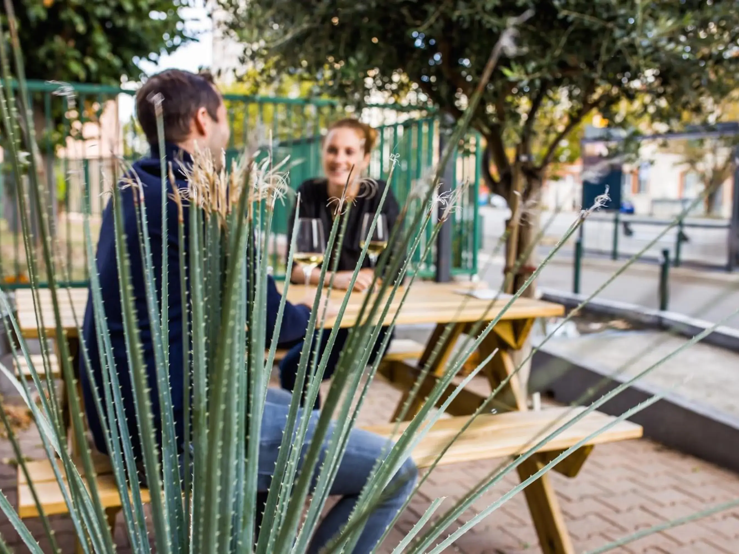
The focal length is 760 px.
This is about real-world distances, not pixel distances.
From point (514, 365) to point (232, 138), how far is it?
3.50 meters

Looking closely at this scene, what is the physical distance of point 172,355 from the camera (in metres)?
1.86

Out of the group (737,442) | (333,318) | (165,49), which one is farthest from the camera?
(165,49)

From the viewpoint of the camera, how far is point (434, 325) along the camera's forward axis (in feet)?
19.2

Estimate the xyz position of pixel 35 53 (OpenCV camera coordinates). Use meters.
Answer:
(-3.04, -2.03, 6.96)

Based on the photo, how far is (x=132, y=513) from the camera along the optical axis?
0.90 meters

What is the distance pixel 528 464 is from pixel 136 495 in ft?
6.28

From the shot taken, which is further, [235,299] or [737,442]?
[737,442]

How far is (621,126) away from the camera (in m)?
4.70

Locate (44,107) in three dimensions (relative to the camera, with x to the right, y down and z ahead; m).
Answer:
(-2.64, -1.38, 6.21)

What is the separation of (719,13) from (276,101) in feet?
10.3

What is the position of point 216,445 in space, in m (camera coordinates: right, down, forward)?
(-0.14, 0.16, 0.71)

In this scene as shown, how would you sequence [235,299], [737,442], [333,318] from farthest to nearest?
[737,442]
[333,318]
[235,299]

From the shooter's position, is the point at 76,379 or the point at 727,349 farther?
the point at 727,349

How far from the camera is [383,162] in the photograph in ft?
20.6

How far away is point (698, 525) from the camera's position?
122 inches

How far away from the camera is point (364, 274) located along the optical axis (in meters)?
3.10

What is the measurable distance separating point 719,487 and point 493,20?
237 centimetres

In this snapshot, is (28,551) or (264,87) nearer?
(28,551)

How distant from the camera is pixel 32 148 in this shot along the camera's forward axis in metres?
0.60

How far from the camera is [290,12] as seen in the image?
4099 mm

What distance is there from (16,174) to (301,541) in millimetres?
521

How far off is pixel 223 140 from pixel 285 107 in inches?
162
